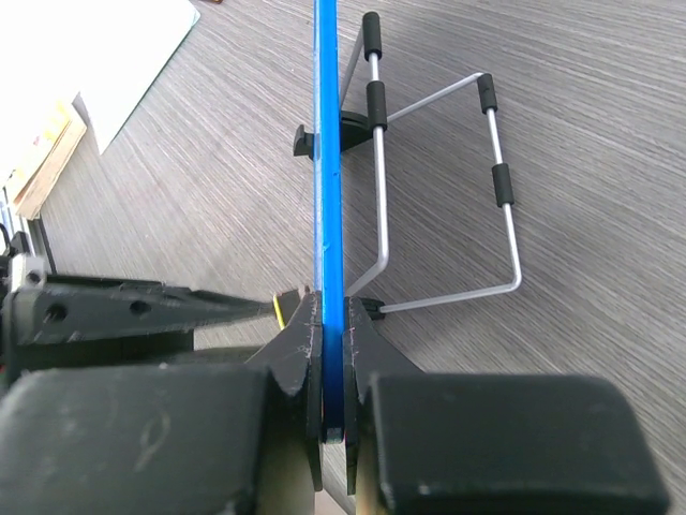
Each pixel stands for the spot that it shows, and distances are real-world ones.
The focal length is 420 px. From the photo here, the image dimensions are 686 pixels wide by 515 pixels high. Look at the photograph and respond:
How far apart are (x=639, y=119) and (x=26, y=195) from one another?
86.4 centimetres

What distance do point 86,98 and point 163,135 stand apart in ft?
1.049

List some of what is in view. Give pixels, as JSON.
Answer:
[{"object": "wire stand", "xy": [504, 186]}]

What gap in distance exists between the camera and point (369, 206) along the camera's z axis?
341mm

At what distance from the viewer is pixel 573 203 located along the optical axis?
25.7cm

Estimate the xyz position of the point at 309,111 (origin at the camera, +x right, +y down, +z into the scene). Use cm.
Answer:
(-3.5, -14.3, 41.1)

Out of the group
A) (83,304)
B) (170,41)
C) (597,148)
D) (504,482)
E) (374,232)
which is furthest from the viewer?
(170,41)

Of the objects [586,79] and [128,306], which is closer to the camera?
[128,306]

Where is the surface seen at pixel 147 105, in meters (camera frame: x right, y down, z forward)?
(-0.288, -0.221, 0.607)

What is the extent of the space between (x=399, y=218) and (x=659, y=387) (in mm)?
189

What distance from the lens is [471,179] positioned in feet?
0.979

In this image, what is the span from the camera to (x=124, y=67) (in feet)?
2.253

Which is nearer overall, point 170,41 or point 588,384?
point 588,384

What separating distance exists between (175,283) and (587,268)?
0.392 m

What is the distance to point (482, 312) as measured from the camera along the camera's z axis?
0.270 metres

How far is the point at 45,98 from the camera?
0.818 metres

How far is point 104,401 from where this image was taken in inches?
1.30

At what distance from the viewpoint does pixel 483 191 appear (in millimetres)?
290
